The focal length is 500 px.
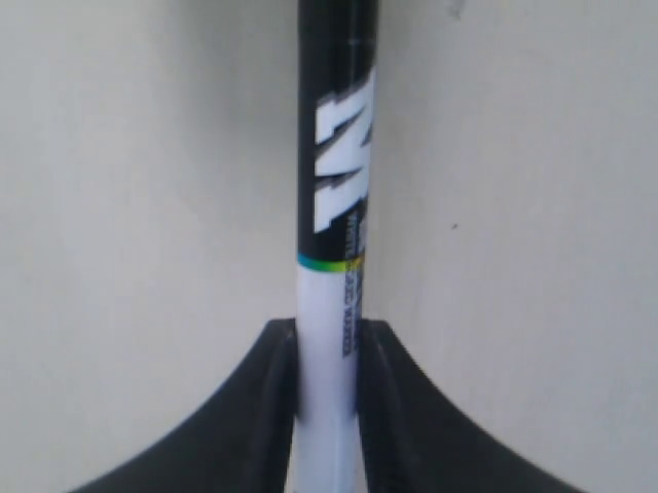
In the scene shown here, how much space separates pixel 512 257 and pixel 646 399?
2.46 inches

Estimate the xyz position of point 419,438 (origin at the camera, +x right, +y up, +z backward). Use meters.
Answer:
(0.013, -0.030, -0.071)

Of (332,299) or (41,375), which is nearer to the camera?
(332,299)

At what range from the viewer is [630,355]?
5.92 inches

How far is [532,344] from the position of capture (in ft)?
0.51

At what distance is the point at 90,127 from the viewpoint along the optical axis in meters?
0.15

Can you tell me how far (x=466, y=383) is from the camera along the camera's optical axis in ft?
0.54

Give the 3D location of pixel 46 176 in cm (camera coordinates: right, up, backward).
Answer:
(-8.9, 1.5, -16.3)

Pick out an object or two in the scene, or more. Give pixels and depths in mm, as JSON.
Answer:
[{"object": "marker", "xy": [334, 205], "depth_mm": 88}]

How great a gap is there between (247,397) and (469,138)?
0.291 ft

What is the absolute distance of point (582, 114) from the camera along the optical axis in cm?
12.7

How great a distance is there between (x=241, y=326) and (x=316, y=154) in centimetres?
10.2

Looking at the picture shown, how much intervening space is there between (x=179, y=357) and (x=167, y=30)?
0.364 ft

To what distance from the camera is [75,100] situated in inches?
5.93

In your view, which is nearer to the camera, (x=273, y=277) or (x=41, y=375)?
(x=273, y=277)

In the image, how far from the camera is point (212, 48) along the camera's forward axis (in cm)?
13.7

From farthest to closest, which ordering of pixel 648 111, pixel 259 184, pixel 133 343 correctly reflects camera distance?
pixel 133 343 → pixel 259 184 → pixel 648 111

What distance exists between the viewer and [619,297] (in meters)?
0.14
